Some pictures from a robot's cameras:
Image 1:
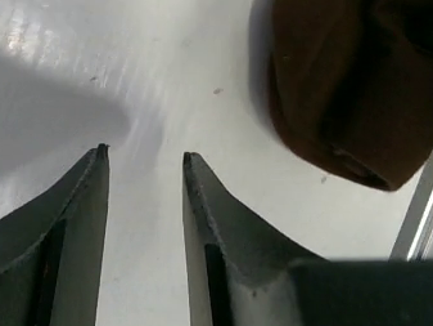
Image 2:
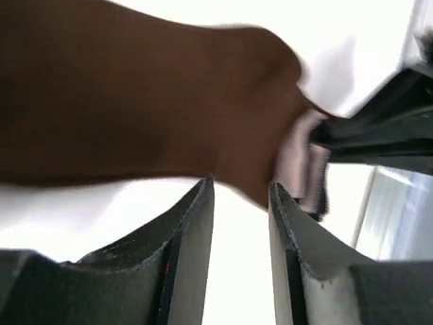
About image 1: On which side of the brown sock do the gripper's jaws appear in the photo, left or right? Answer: left
